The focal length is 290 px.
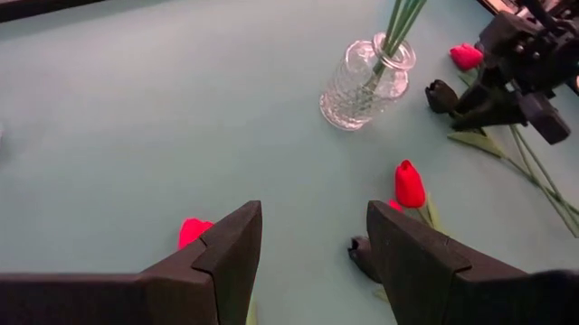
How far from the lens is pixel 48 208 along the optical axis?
21.1 cm

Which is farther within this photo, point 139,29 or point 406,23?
point 139,29

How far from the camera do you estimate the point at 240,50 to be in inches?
13.18

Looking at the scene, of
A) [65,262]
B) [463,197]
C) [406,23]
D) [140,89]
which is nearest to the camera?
[65,262]

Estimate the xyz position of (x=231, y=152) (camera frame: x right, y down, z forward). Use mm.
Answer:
(-57, -12, 278)

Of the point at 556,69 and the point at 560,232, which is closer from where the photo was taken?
the point at 556,69

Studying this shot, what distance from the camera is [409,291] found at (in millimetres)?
76

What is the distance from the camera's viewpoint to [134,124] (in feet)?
0.849

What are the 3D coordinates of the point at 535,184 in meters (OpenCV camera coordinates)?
(0.343, 0.028, 0.408)

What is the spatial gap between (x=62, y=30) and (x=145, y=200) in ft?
0.618

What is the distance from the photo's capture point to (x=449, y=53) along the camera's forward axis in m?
0.477

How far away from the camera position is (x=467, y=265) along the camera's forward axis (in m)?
0.061

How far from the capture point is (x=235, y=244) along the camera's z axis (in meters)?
0.071

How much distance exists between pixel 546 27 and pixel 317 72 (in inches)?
9.71

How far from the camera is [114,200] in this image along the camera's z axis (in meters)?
0.228

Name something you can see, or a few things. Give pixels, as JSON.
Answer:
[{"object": "red tulip", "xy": [193, 231]}]

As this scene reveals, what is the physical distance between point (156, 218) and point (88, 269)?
5.5cm

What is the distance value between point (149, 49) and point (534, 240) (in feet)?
1.641
